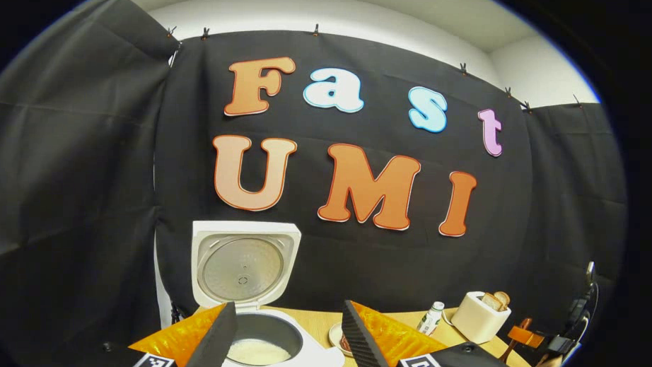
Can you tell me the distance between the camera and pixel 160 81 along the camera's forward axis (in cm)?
70.6

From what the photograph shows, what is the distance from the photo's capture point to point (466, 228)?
0.845 metres

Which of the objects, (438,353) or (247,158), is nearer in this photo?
(438,353)

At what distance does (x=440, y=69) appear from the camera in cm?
87.1

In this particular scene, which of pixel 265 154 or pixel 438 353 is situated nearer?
pixel 438 353

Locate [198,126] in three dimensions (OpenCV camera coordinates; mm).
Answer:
(-509, -285, 801)

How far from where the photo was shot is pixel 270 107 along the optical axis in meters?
0.809

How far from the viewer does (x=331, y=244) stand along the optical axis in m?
0.810

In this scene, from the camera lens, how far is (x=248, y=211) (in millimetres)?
799

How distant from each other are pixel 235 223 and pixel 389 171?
0.603m

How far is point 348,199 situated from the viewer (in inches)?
32.08

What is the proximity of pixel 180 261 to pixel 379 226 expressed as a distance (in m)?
0.861

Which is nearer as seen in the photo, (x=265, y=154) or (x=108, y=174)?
(x=108, y=174)

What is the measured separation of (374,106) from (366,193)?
0.389m

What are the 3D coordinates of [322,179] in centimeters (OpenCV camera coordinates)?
(-1.1, -1.8, 81.1)

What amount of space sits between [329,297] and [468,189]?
787mm

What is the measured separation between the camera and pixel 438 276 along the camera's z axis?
32.69 inches

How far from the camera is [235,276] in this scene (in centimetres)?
41.7

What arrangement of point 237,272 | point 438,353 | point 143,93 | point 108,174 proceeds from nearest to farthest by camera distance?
point 438,353
point 237,272
point 108,174
point 143,93

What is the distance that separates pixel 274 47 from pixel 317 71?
0.247 metres

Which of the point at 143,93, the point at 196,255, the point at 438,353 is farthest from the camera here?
the point at 143,93

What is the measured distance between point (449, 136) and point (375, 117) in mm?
343

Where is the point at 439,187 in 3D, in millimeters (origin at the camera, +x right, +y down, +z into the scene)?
(464, 4, 840)
